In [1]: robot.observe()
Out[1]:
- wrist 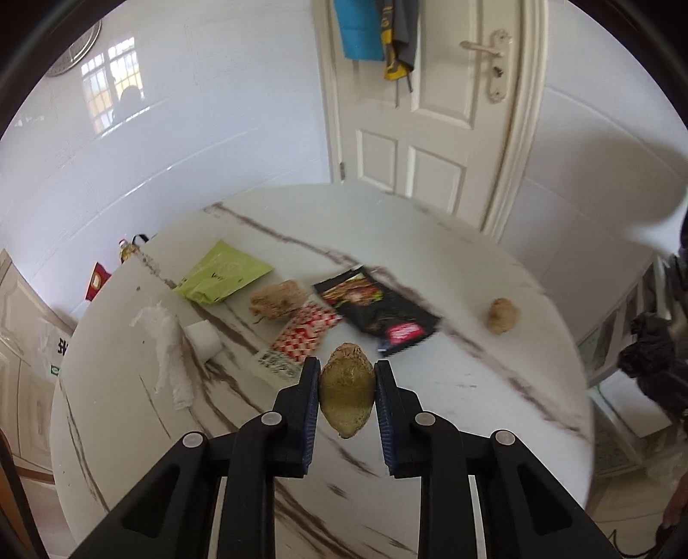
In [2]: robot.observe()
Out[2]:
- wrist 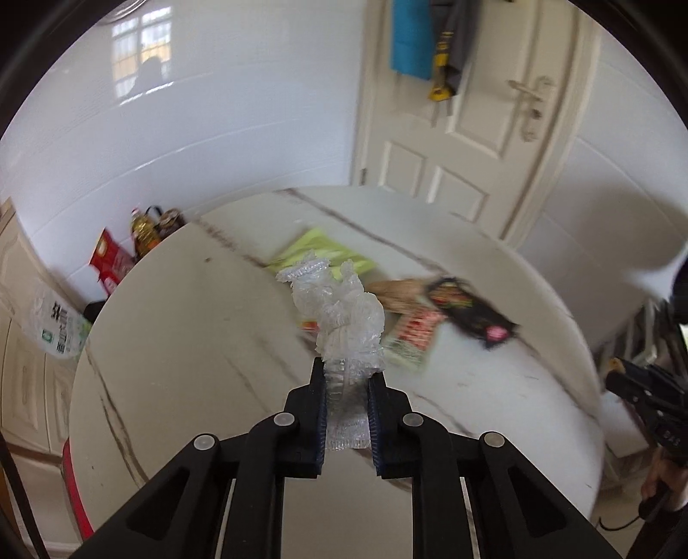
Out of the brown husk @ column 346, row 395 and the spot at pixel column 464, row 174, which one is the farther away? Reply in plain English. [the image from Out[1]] The farther one is the spot at pixel column 464, row 174.
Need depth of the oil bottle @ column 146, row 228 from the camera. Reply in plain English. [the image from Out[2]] About 882 mm.
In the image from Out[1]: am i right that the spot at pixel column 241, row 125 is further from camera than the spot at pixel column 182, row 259 Yep
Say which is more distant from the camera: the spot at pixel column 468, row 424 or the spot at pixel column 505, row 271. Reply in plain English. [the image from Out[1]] The spot at pixel column 505, row 271 is further away.
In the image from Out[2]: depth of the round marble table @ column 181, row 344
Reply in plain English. 191 mm.
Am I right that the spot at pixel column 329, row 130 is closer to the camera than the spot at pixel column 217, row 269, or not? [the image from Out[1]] Nope
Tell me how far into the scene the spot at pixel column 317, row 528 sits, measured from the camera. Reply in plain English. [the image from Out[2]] About 121 mm from the camera.
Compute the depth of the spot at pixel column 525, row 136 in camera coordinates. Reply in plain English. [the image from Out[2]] It's roughly 581 mm from the lens.
